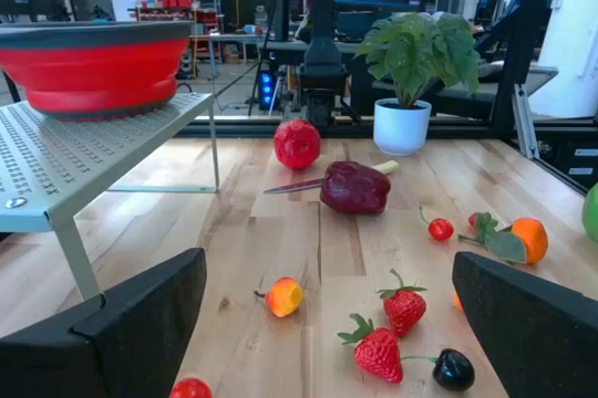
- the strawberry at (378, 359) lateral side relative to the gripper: right
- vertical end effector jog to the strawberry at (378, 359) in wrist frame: down by 123mm
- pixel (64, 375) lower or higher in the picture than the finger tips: lower
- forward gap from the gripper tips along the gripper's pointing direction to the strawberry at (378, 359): 90mm
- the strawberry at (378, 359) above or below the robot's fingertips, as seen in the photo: below
